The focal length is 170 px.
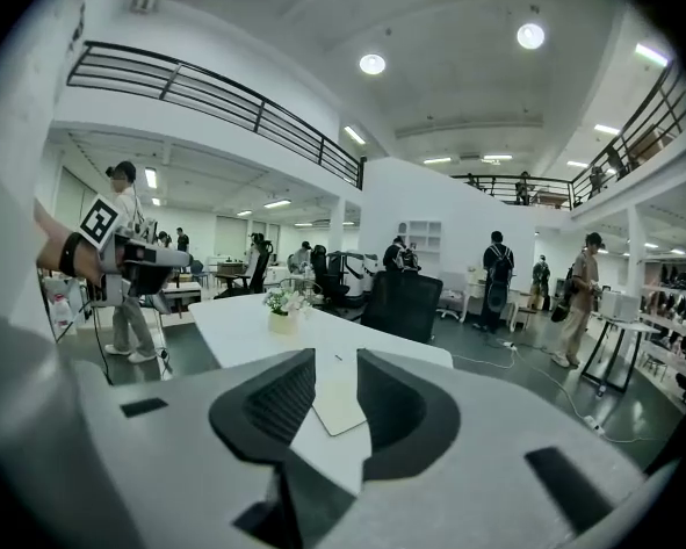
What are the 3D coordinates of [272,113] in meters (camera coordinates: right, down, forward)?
(-1.247, -2.874, 2.230)

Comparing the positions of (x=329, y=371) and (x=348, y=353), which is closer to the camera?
(x=329, y=371)

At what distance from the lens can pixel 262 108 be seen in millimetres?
2075

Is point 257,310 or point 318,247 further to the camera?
point 318,247

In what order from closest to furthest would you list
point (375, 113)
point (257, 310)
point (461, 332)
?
point (257, 310) < point (461, 332) < point (375, 113)

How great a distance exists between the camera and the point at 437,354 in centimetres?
60.7

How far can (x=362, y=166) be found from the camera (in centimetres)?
451.2

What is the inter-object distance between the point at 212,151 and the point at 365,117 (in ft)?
15.324

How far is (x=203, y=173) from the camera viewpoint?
2.771m

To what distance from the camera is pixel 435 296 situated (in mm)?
1022

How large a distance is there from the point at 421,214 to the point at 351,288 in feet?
7.353

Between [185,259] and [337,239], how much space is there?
3.821 m

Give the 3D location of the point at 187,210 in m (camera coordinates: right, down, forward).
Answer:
(-5.319, -2.124, 4.451)

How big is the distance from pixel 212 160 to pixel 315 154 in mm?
2063

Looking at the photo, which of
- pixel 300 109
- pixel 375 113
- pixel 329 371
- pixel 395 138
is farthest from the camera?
pixel 395 138

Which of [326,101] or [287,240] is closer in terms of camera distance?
[326,101]

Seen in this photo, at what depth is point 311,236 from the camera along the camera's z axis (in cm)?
671.4

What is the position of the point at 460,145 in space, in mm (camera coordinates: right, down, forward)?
(4657, -4939, 5049)

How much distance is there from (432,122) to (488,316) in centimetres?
635.7

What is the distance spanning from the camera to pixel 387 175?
4001mm

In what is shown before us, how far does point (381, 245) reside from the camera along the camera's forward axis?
4.158 meters

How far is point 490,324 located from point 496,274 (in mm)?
888

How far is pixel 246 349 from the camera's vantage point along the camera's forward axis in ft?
1.720
